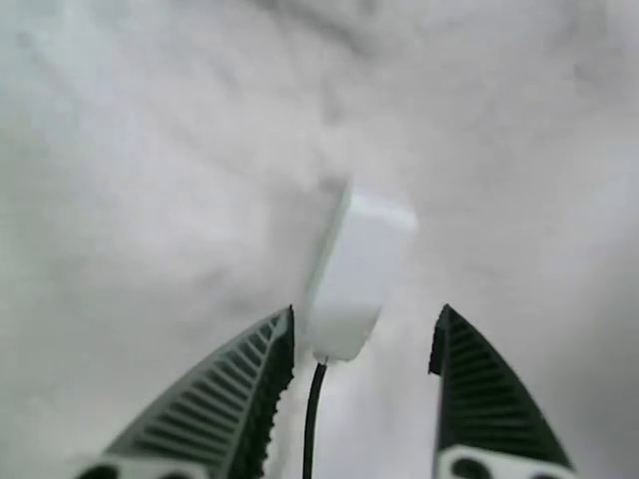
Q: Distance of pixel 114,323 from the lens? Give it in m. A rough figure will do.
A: 0.15 m
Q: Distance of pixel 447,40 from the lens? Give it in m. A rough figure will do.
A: 0.12 m
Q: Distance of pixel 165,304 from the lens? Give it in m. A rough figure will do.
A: 0.15 m
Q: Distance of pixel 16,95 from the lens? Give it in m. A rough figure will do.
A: 0.13 m
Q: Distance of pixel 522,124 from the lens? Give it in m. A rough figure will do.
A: 0.13 m
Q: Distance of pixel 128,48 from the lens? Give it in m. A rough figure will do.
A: 0.12 m
